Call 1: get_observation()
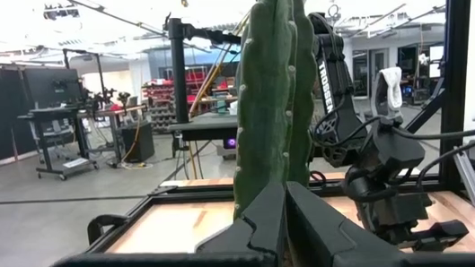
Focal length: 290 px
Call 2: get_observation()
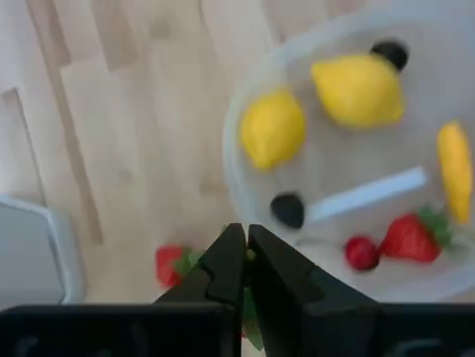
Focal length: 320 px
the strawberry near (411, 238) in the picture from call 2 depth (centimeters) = 22
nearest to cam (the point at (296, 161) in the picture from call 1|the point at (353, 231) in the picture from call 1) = point at (353, 231) in the picture from call 1
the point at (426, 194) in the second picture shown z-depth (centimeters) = 24
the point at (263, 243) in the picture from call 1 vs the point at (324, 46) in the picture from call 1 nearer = point at (263, 243) in the picture from call 1
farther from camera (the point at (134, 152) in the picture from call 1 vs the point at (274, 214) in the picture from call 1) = point at (134, 152) in the picture from call 1
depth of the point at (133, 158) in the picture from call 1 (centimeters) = 454
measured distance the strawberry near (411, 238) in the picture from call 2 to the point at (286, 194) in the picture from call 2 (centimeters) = 9
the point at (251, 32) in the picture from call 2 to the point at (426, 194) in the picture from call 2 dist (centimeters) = 18
